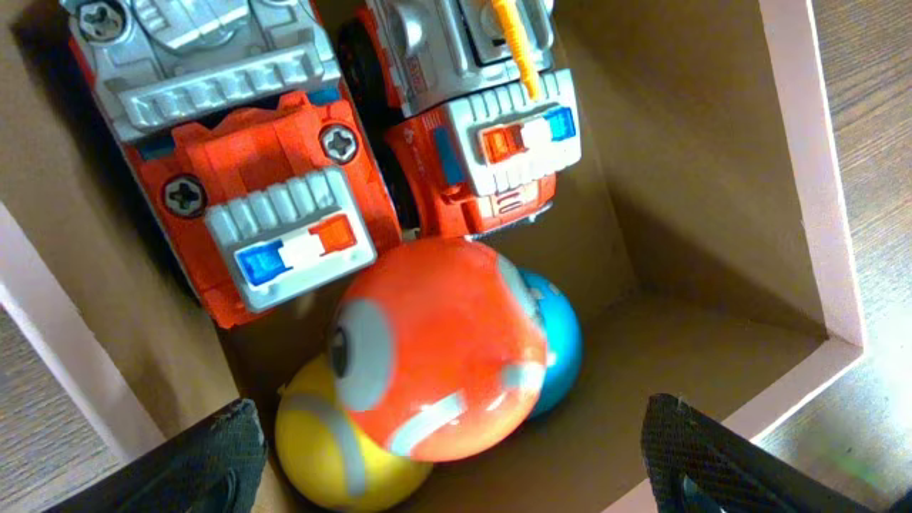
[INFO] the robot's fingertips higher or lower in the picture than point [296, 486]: Higher
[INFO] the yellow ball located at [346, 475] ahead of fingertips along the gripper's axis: 3 cm
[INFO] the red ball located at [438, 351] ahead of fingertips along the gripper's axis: 2 cm
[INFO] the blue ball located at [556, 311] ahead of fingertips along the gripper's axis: 7 cm
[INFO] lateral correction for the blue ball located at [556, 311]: Right
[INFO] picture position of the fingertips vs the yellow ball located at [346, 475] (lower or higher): Higher
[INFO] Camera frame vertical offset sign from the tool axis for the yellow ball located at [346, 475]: Down
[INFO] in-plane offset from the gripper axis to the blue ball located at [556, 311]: 4 cm right; 2 cm down
